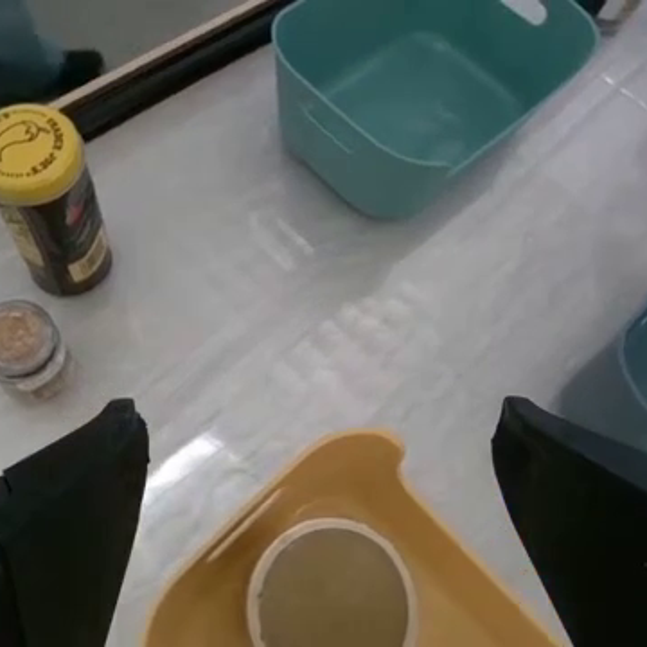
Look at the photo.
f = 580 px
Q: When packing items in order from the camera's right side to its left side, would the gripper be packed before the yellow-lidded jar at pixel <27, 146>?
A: yes
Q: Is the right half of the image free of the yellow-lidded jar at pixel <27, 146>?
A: yes
